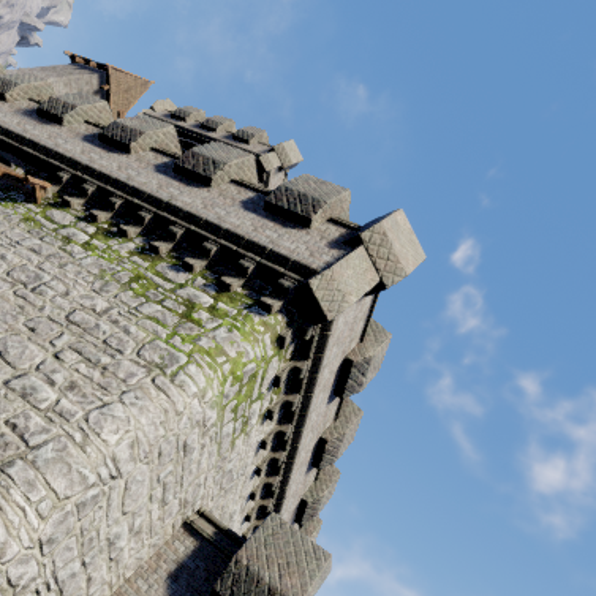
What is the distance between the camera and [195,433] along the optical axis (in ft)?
27.1

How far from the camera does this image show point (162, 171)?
13451 millimetres

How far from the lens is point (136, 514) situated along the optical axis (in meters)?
7.69

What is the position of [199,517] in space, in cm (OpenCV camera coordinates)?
(-200, 442, 975)

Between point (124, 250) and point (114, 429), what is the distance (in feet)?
16.4

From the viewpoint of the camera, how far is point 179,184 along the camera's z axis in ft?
42.4

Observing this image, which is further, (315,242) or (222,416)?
(315,242)

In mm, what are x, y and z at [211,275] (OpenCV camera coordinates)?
(-1867, -458, 10461)

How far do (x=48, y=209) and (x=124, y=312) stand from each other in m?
4.61

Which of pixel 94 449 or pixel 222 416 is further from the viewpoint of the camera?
pixel 222 416

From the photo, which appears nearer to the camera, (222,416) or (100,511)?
(100,511)

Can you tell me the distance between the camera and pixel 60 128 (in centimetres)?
1501

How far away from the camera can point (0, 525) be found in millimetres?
5400

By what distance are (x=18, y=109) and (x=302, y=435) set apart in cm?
1371

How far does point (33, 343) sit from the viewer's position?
307 inches

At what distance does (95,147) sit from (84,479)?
10760mm

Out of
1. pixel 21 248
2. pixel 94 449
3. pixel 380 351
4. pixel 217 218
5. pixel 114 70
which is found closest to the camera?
pixel 94 449

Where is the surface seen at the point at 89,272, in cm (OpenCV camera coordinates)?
(-423, -51, 977)

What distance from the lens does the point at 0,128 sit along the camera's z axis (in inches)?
561

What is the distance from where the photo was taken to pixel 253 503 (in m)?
13.1

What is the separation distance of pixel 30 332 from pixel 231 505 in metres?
6.34

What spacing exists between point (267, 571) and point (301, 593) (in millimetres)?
650

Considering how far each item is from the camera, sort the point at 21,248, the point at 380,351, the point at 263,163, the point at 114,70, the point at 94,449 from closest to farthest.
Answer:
1. the point at 94,449
2. the point at 21,248
3. the point at 380,351
4. the point at 263,163
5. the point at 114,70
